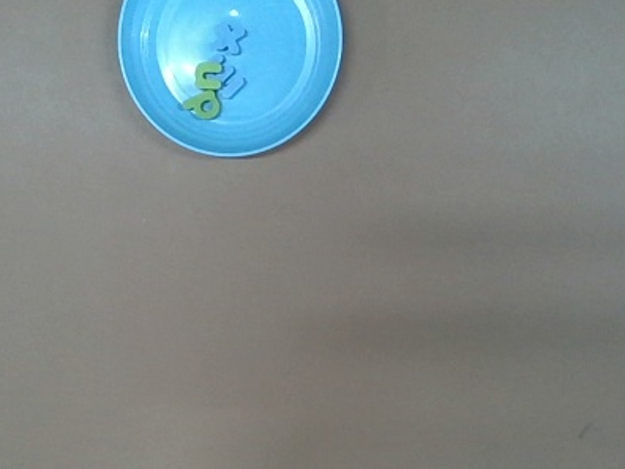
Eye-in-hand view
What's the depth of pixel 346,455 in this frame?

About 63.3cm.

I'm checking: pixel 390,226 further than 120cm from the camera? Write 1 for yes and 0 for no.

0

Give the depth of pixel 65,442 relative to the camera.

About 61.0cm.

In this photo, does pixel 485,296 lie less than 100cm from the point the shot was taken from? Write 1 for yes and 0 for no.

1

